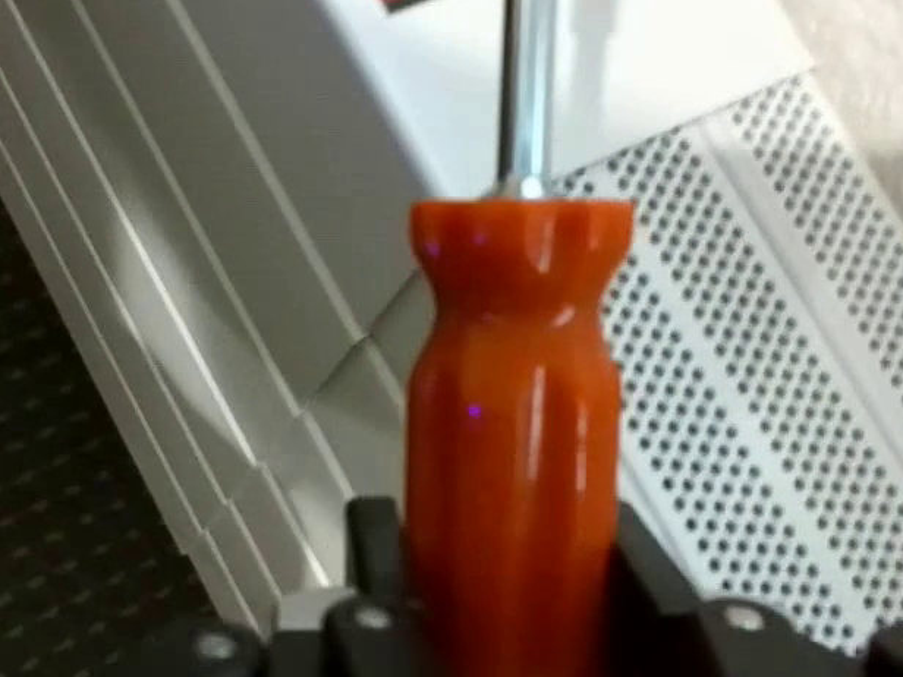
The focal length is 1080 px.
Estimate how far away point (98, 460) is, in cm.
85.4
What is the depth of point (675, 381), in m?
0.249
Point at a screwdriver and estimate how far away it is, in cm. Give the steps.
Pixel: (510, 462)
Opposite edges: (423, 349), (612, 359)
Apparent span = √((612 - 423)² + (359 - 349)²) = 189 px
True span ≈ 2.5 cm
Depth = focal length × true span / apparent span = 1080 × 2.5 / 189 = 14.3 cm
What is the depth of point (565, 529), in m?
0.141
